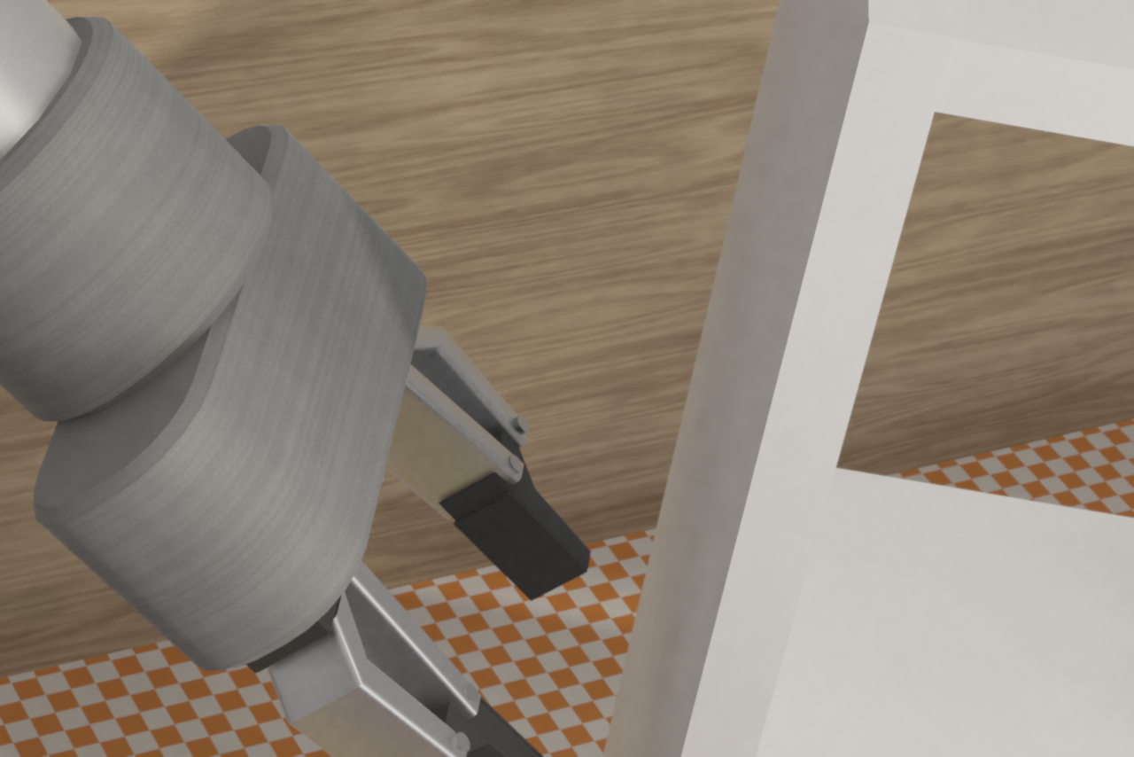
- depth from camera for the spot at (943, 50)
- approx. 53cm
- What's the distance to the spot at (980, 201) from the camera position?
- approx. 114cm
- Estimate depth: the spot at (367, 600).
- approx. 66cm
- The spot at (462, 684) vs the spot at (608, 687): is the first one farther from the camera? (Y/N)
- N
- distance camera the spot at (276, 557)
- approx. 63cm
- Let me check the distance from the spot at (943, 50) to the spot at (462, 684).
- approx. 21cm
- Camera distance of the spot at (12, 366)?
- approx. 64cm
